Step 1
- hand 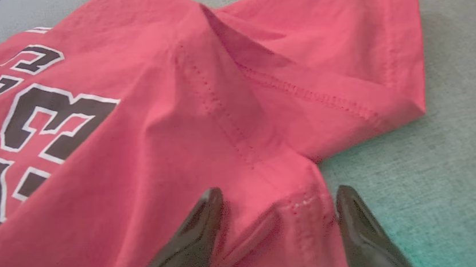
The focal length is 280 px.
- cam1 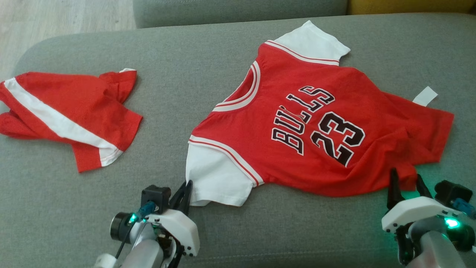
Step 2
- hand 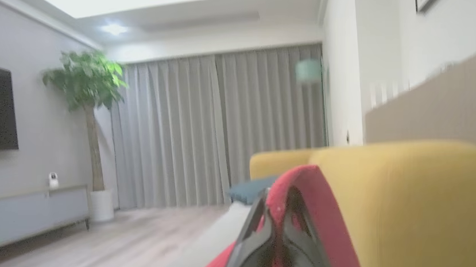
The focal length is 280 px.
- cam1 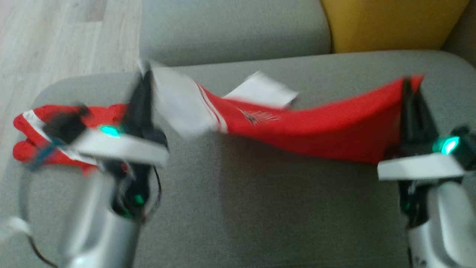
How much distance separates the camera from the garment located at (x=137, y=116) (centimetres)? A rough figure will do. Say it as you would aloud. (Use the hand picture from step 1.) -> twelve centimetres
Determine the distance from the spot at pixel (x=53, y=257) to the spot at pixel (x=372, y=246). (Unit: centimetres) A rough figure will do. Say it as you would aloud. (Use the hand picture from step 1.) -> eleven centimetres
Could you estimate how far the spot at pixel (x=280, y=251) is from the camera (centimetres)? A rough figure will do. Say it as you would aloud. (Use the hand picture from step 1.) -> nine centimetres
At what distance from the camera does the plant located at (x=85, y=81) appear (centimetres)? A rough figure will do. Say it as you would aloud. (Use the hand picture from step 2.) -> three hundred forty-nine centimetres
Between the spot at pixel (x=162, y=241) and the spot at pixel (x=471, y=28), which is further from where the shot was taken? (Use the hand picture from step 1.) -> the spot at pixel (x=471, y=28)
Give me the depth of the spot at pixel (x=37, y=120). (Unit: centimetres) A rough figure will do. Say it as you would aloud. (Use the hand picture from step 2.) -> three hundred fifteen centimetres
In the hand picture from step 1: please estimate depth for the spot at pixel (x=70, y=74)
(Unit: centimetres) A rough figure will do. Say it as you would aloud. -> eighteen centimetres
